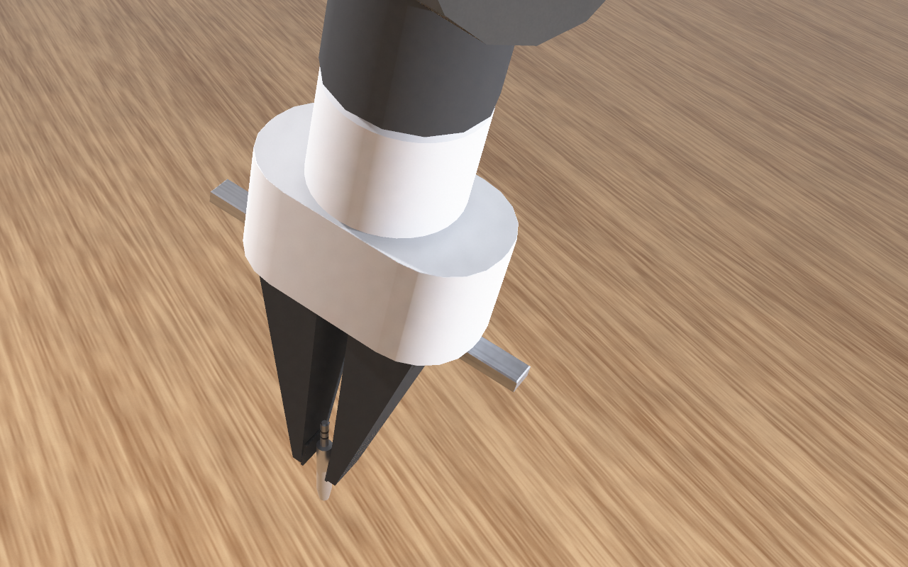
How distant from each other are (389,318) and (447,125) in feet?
0.248

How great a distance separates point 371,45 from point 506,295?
81.2cm

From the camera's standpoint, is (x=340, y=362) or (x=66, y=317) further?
(x=66, y=317)

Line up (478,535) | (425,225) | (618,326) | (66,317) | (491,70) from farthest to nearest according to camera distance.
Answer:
(618,326) → (66,317) → (478,535) → (425,225) → (491,70)

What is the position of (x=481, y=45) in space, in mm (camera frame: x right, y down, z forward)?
(7, -65, 339)

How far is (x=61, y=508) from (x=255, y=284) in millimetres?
341

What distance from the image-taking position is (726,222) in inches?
57.00

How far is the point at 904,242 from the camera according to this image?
1.530m

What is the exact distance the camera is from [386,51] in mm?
338

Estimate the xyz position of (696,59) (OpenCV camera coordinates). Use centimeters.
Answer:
(41.3, -38.1, 213.0)

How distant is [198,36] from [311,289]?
1279mm

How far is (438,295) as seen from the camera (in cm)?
39.2

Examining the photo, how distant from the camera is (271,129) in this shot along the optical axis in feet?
1.363

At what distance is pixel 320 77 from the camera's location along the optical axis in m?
0.371

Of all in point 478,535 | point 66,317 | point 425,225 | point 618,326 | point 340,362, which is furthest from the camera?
point 618,326

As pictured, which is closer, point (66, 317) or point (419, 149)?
point (419, 149)

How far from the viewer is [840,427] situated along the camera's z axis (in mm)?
1062

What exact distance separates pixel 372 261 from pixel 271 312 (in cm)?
7.6

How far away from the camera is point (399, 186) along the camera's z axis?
372 mm

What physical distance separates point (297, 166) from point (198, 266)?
674 mm

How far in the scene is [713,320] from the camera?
1198 mm

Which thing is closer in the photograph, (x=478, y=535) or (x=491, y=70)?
(x=491, y=70)

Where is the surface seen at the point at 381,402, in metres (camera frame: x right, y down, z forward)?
(-0.026, 0.043, 0.450)
